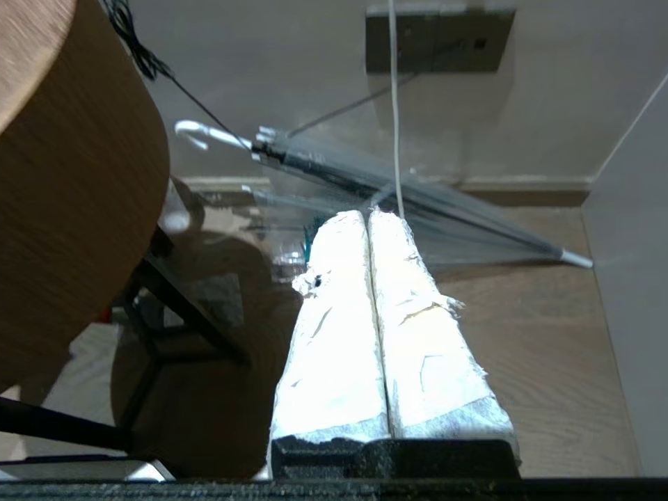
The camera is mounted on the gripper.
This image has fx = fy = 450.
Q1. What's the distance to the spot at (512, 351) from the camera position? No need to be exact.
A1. Maybe 29 in.

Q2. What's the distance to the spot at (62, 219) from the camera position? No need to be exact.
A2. Maybe 11 in.

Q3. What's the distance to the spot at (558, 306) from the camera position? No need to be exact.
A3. Maybe 30 in.

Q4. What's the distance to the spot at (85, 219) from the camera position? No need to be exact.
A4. Maybe 12 in.

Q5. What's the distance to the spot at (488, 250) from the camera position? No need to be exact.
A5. Maybe 30 in.

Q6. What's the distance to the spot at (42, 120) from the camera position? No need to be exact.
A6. Maybe 10 in.

